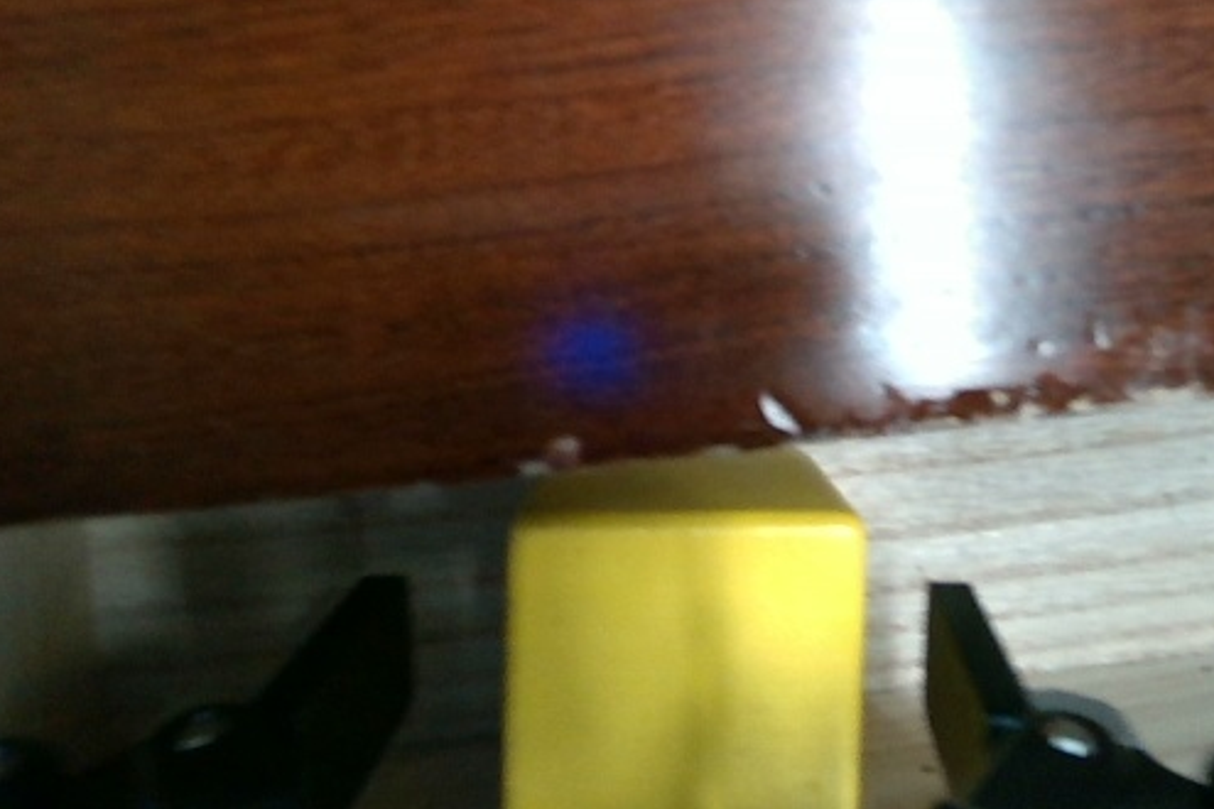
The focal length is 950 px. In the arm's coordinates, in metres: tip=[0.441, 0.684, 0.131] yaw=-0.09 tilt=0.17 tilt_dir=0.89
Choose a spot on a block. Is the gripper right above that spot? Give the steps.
Block: pixel (687, 658)
Where the gripper would land: (676, 611)
Gap right in the picture ≈ 0.001 m
Gap up in the picture ≈ 0.004 m
Picture right, in the arm's axes = (cos(yaw), sin(yaw)) = (cos(-0.09), sin(-0.09)) = (0.996, -0.090)
Picture up, in the arm's axes = (-sin(yaw), cos(yaw)) = (0.090, 0.996)
Move = gap right × picture right + gap up × picture up = 0.001 × (0.996, -0.090) + 0.004 × (0.090, 0.996) = (0.001, 0.004) m
New position = tip + move = (0.441, 0.684) + (0.001, 0.004) = (0.442, 0.688) m
Distance to move = √(0.001² + 0.004²) = 0.004 m
Lined up (within 0.02 m)? 0.004 < 0.02, so yes
